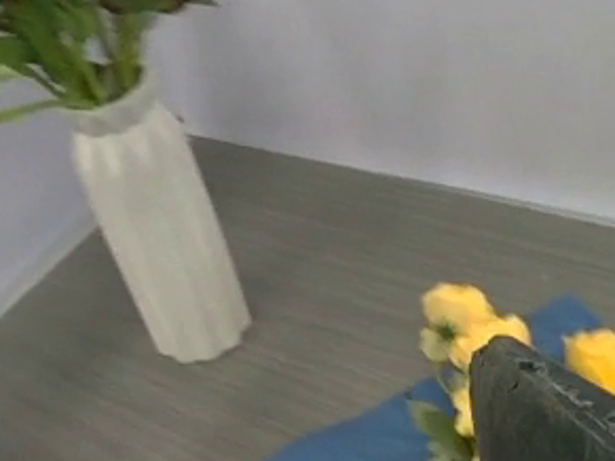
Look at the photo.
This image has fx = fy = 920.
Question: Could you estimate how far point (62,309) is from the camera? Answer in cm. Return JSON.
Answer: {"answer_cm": 81.4}

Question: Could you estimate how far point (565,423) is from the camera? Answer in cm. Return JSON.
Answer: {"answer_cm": 11.1}

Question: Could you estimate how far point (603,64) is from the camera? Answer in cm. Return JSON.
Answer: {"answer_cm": 68.2}

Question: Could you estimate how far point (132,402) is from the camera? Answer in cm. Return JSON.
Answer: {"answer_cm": 70.6}

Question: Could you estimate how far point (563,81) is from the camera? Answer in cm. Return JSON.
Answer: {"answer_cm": 70.9}

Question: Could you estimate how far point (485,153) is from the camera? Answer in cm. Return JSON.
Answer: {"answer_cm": 79.4}

